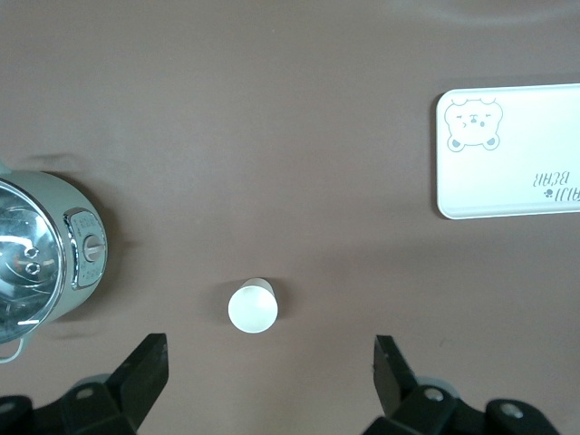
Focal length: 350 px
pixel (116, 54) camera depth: 57.5 centimetres.
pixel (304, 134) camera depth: 60.0 centimetres.
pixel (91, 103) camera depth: 58.3 centimetres.
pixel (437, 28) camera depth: 58.7 centimetres.
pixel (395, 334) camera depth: 64.7 centimetres.
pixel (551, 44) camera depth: 59.5 centimetres.
